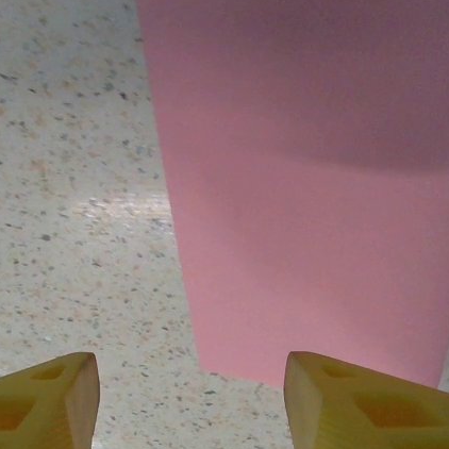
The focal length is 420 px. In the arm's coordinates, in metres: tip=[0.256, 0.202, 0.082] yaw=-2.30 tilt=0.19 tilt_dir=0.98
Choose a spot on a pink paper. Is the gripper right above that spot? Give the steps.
Pink paper: at (326, 92)
Going straight down, the gripper lands at: (226, 220)
Offset right in the picture ≈ 0.030 m
Offset up in the picture ≈ 0.049 m
Picture right, in the arm's axes = (cos(yaw), sin(yaw)) = (cos(-2.30), sin(-2.30)) = (-0.666, -0.746)
Picture up, in the arm's axes = (-sin(yaw), cos(yaw)) = (0.746, -0.666)
Move = offset right × picture right + offset up × picture up = 0.030 × (-0.666, -0.746) + 0.049 × (0.746, -0.666) = (0.017, -0.055) m
New position = tip + move = (0.256, 0.202) + (0.017, -0.055) = (0.273, 0.147) m
Length of the move = √(0.017² + (-0.055)²) = 0.058 m
Lined up (within 0.02 m)? 0.058 ≥ 0.02, so no
